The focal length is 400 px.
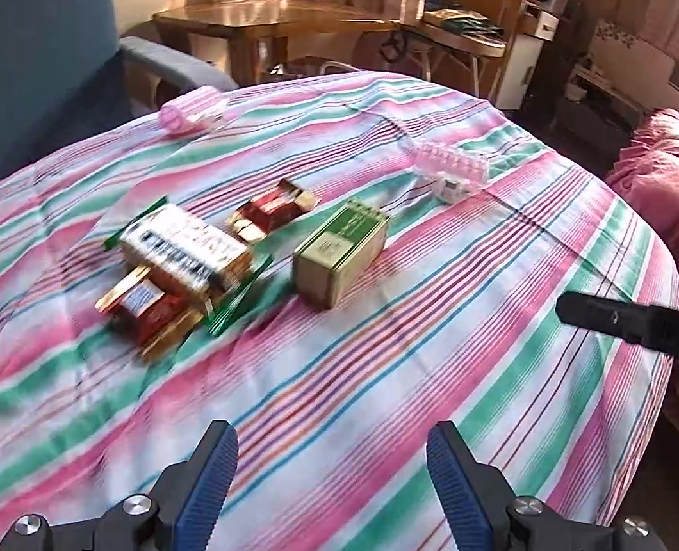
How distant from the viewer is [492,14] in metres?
1.503

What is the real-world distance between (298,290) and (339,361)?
5.5 cm

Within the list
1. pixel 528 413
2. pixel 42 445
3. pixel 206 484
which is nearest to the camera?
pixel 206 484

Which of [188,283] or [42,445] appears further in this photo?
[188,283]

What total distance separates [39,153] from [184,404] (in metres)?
0.852

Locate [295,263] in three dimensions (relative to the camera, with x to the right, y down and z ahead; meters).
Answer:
(-0.025, -0.007, 0.227)

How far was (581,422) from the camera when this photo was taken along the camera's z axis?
0.193m

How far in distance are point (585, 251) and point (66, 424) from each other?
42.0 centimetres

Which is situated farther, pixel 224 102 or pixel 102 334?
pixel 224 102

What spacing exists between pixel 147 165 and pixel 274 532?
1.025 ft

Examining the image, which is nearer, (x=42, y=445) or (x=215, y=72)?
(x=42, y=445)

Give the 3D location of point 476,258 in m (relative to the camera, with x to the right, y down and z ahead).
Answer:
(0.102, -0.014, 0.283)

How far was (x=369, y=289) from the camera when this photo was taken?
249 millimetres

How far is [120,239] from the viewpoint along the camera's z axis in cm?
23.4

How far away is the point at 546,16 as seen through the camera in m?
1.446

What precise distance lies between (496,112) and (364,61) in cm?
73.0

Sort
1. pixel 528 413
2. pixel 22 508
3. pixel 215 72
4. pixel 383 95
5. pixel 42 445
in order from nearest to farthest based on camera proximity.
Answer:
pixel 22 508, pixel 42 445, pixel 528 413, pixel 383 95, pixel 215 72

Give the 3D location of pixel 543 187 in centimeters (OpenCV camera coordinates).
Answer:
(22.6, -10.3, 39.1)

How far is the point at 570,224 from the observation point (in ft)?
1.143

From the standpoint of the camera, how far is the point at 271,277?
9.58 inches

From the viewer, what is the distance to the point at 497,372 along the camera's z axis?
0.213m

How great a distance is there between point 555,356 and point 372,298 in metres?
0.127

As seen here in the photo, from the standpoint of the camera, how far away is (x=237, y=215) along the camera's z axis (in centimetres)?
27.7
